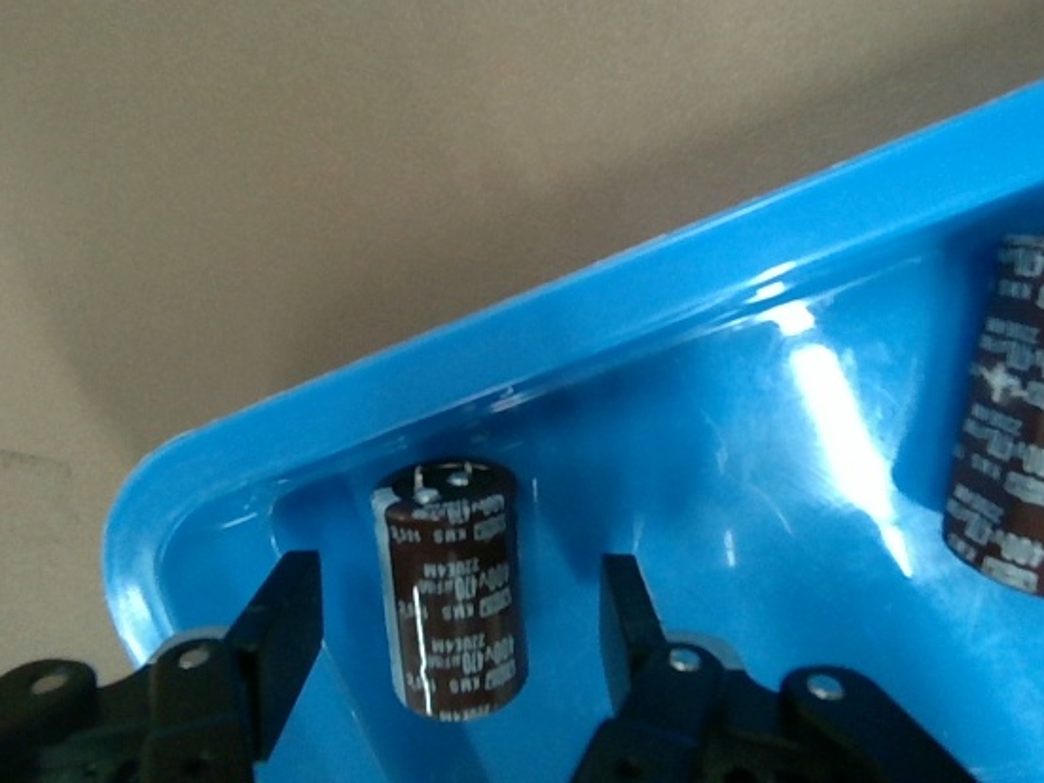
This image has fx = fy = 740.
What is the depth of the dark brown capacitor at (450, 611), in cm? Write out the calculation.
Physical size ≈ 5.2 cm
Edges: (442, 460), (457, 720)
Size in pixels = √((457 - 442)² + (720 - 460)²) = 260 px
Distance from the camera = focal length · physical size / size in pixels = 740 · 5.2 / 260 = 14.8 cm
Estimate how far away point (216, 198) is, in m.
0.165
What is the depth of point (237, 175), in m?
0.163
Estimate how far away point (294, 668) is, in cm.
14.2
